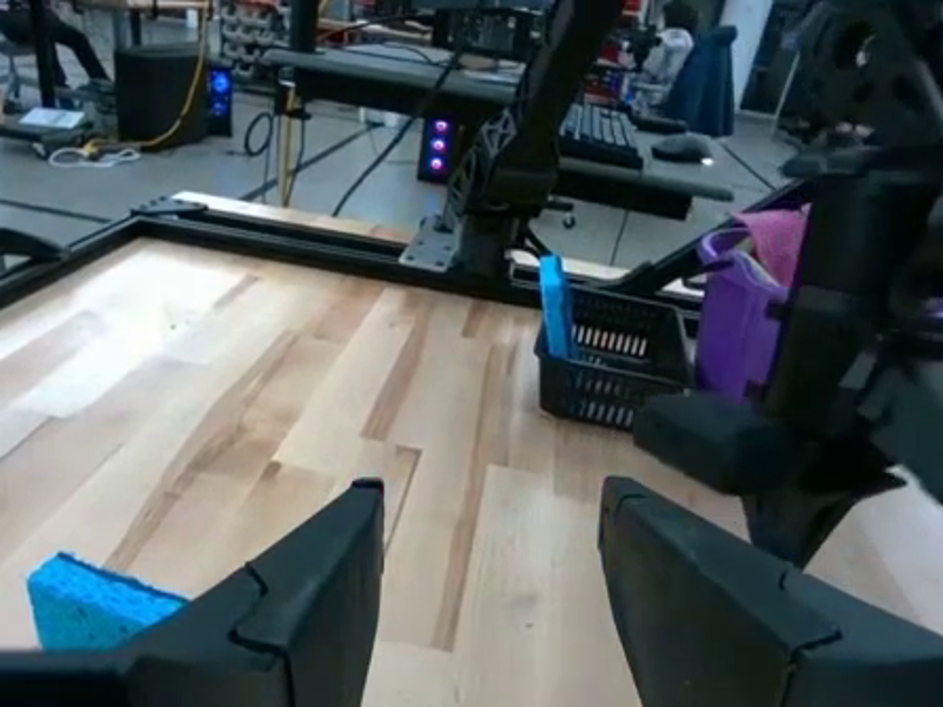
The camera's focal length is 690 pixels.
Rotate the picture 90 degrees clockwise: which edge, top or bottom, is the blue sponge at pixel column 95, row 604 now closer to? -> Top.
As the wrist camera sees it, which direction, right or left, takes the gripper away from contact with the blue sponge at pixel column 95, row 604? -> Right.
